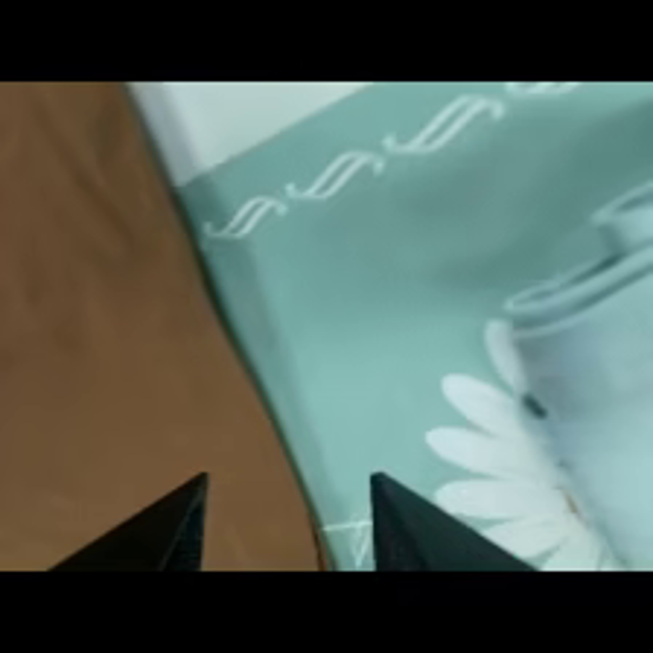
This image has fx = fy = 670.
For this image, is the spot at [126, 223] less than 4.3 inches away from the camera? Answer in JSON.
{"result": false}

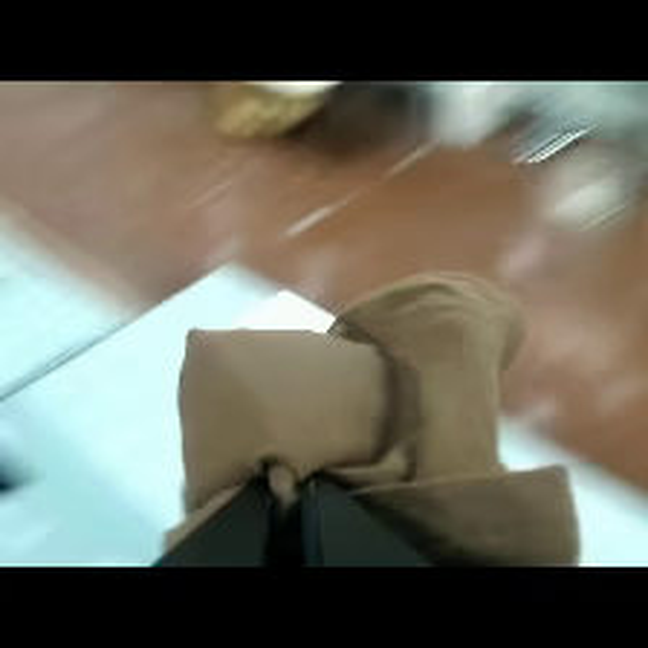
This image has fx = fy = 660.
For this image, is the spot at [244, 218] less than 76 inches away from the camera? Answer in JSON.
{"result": true}

